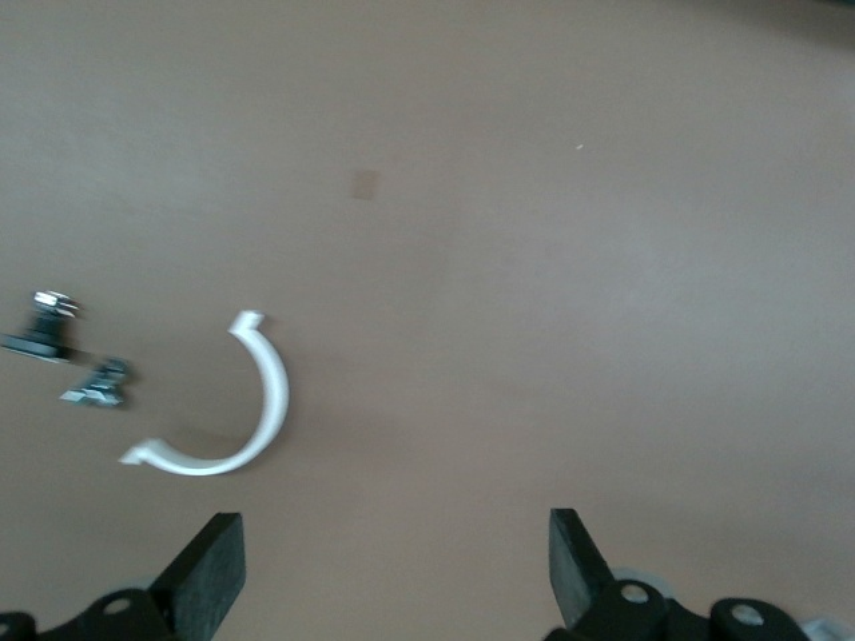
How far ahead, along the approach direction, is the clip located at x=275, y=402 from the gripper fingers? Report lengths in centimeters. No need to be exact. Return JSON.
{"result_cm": 35}
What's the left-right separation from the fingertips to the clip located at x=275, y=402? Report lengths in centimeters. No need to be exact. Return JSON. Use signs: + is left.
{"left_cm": 15}
